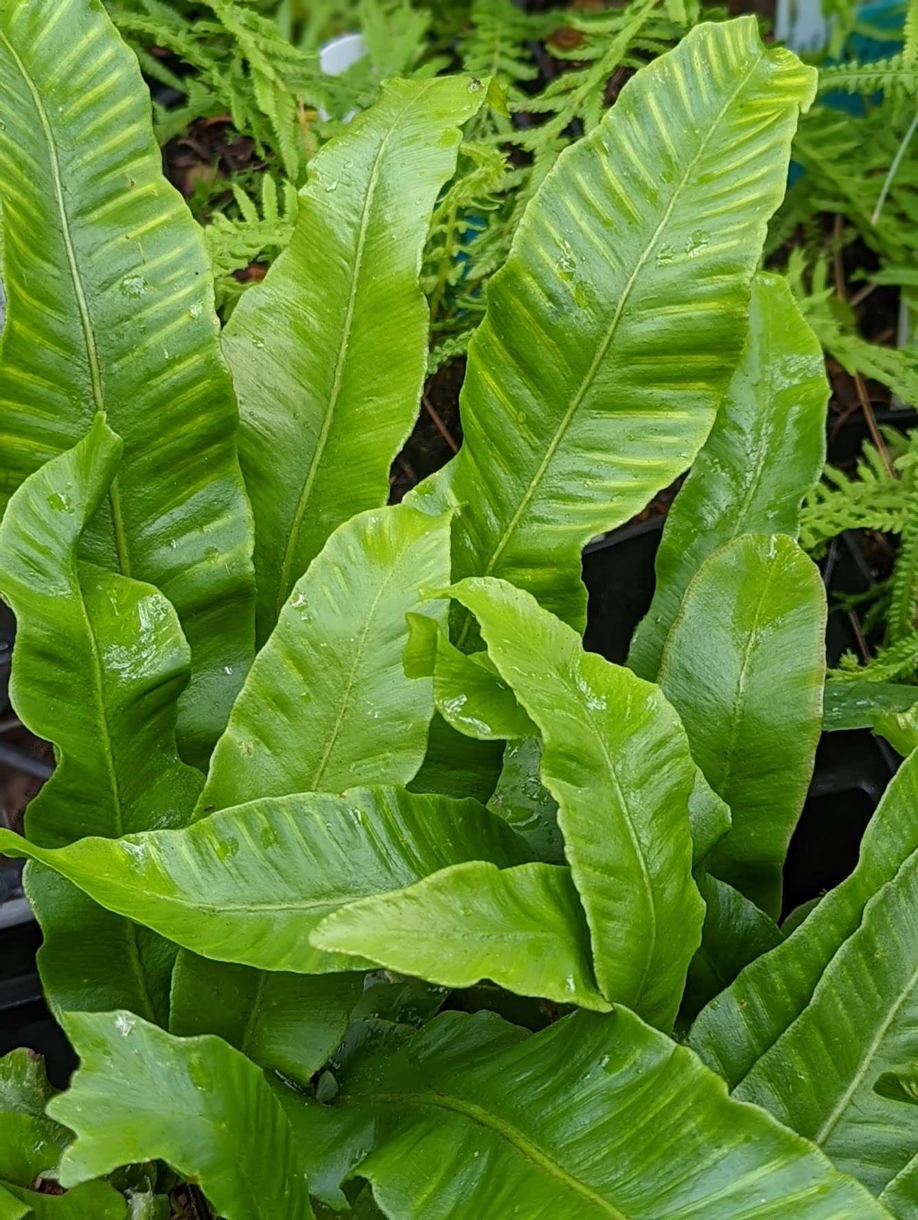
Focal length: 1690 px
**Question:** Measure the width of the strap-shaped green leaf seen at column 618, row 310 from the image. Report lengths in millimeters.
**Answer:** 68 mm

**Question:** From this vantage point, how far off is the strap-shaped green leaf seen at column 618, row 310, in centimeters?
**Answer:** 47.2 cm

